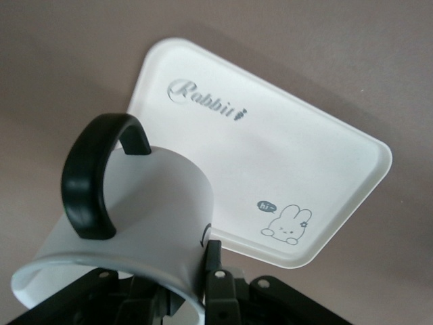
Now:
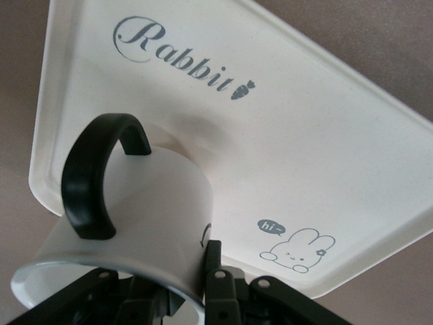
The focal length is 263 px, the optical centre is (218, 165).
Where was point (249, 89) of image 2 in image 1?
[244, 113]
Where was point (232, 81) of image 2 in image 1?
[234, 110]
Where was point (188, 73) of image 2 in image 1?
[209, 107]
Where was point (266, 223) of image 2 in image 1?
[262, 204]
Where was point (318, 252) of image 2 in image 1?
[301, 224]
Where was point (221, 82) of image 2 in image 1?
[227, 110]
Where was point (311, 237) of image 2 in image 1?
[295, 212]
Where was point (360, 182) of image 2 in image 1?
[317, 166]
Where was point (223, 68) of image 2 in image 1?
[228, 103]
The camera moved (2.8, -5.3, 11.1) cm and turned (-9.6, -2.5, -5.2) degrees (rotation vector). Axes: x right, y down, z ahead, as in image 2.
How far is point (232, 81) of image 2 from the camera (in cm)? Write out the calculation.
In image 1: (234, 110)
Lens distortion: small
Without the rotation = (234, 110) rotated by (9.6, 2.5, 5.2) degrees = (254, 64)
Shift in x = 254 − 232 = 22 px
Pixels from centre = 254 − 218 = 36 px
Depth = (focal length × move right − pixels from centre × move ahead) ÷ shift = (263 × 2.8 − 36 × 11.1) ÷ 22 = (736.4 − 399.6) ÷ 22 = 336.8 ÷ 22 = 15.3 cm
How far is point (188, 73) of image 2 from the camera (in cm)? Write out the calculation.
In image 1: (209, 107)
Lens distortion: small
Without the rotation = (209, 107) rotated by (9.6, 2.5, 5.2) degrees = (228, 59)
Shift in x = 228 − 188 = 40 px
Pixels from centre = 228 − 218 = 10 px
Depth = (focal length × move right − pixels from centre × move ahead) ÷ shift = (263 × 2.8 − 10 × 11.1) ÷ 40 = (736.4 − 111) ÷ 40 = 625.4 ÷ 40 = 15.6 cm
